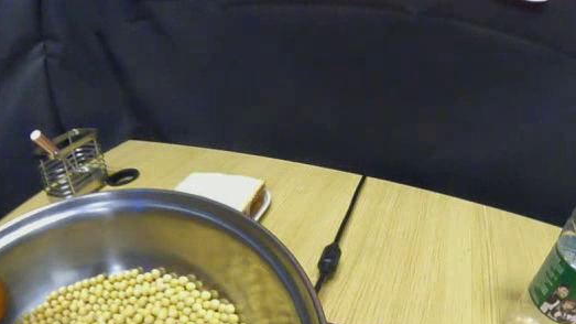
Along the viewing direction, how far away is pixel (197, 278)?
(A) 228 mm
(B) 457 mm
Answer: (A)
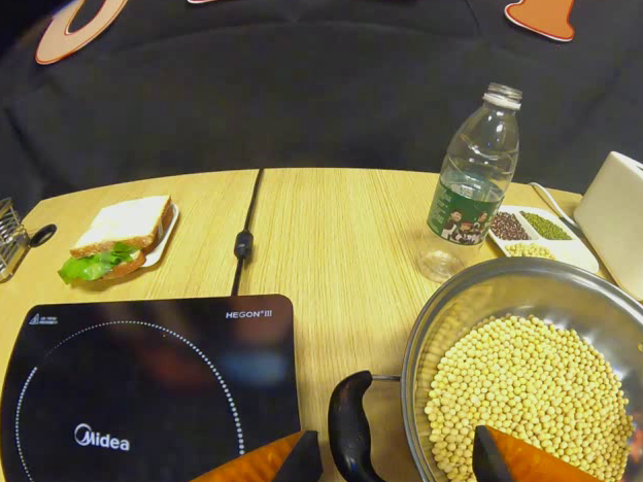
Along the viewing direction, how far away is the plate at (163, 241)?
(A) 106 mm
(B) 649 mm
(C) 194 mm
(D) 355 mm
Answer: (D)
